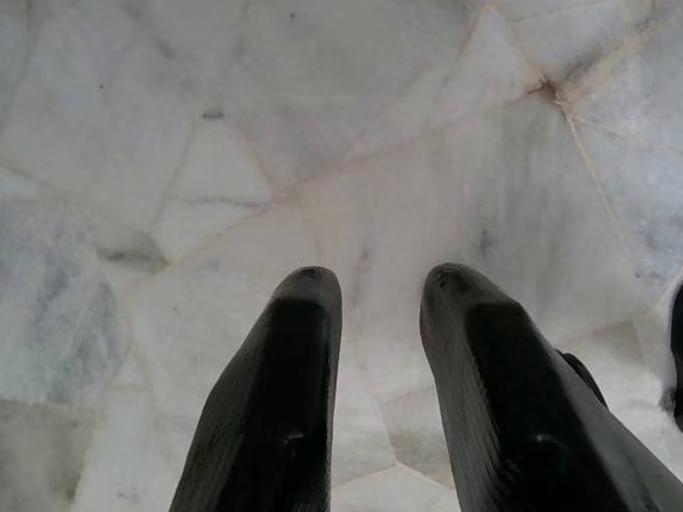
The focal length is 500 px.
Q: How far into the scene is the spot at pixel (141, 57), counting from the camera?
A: 0.781 m.
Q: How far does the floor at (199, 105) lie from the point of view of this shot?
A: 0.743 m.
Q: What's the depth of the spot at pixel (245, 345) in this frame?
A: 0.073 m.
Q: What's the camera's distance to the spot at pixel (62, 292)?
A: 0.800 m.
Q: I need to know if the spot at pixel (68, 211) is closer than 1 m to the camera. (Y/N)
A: Y.
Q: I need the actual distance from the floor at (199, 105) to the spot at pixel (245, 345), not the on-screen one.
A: 0.740 m.
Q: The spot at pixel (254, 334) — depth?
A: 0.073 m.
